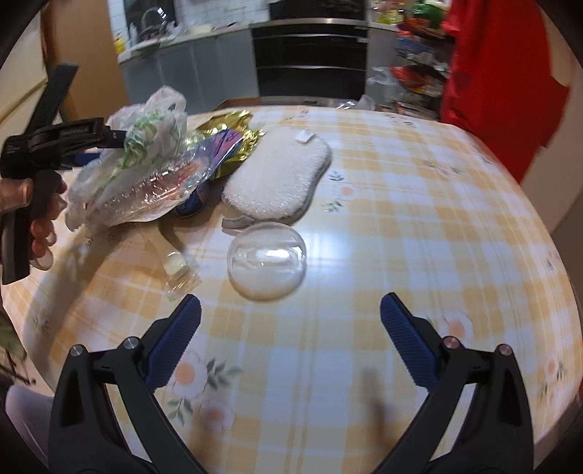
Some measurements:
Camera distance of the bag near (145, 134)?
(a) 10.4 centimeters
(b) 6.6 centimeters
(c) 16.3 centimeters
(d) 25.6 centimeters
c
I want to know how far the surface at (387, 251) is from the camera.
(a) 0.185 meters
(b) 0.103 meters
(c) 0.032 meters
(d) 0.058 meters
a
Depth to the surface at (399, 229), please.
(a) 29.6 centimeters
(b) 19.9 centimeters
b
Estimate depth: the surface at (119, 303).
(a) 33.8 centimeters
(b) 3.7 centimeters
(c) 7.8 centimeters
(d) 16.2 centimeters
d
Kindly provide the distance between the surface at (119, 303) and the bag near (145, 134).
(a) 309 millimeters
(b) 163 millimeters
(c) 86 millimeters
b
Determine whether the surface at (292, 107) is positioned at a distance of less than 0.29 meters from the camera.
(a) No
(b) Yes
a
